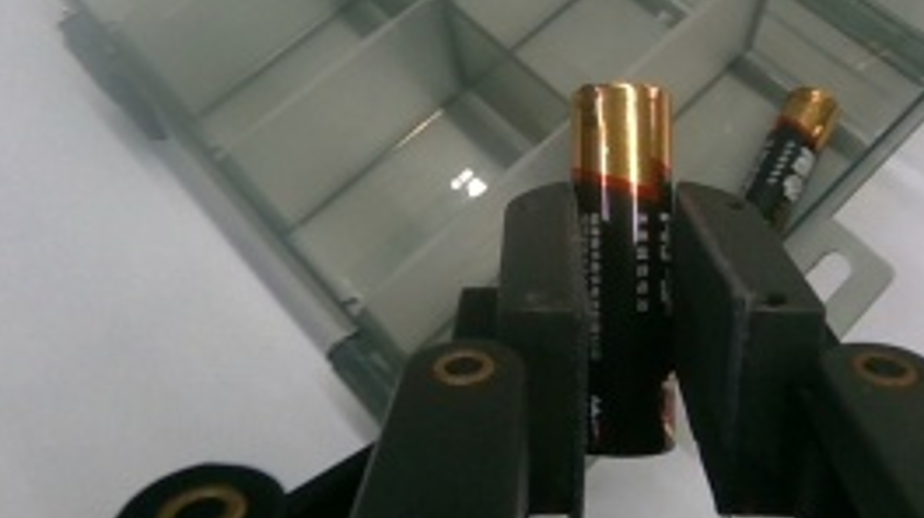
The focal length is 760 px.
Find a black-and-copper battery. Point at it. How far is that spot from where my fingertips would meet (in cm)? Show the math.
Where the fingertips would meet: at (611, 260), depth ≈ 11.2 cm
Black-and-copper battery: at (621, 110), depth ≈ 9.2 cm
Ahead = object depth − fingertip depth = 9.2 − 11.2 = -2.0 cm
Right of the fingertips ≈ 0.0 cm
Down from the fingertips ≈ -1.9 cm
Distance = √(ahead² + right² + down²) = √((-2.0)² + 0.0² + (-1.9)²) = 2.8 cm
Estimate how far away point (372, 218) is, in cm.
20.2
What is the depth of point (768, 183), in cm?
18.3
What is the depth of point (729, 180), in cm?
19.9
